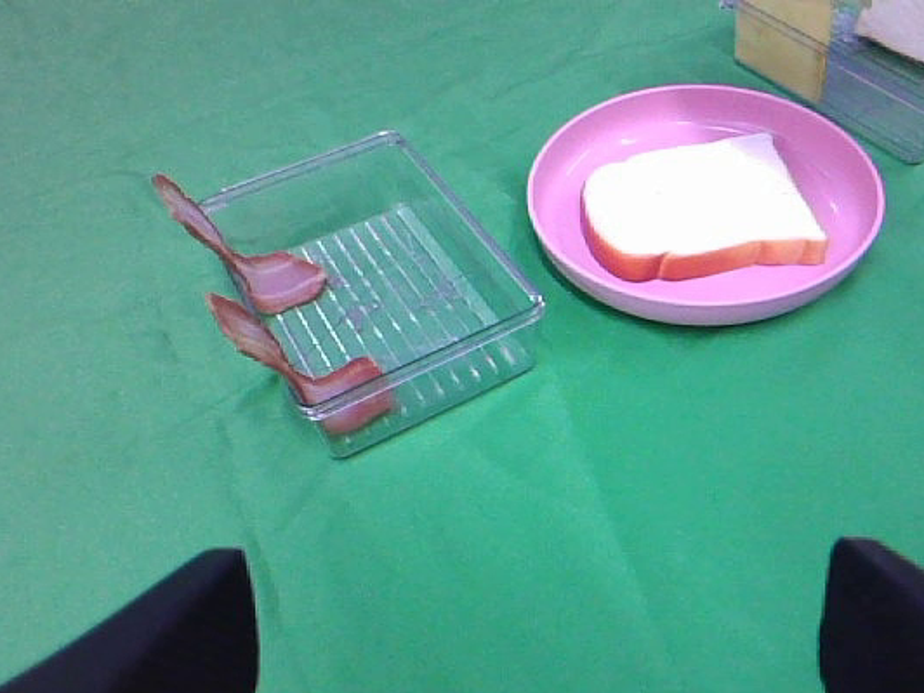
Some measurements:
**In terms of width, is the top bread slice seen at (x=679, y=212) larger than 5 cm?
1. Yes 2. No**
1

**To get to the bacon strip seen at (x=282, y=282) in this view, which way must the top bread slice slide, left or right?
1. left 2. right**
1

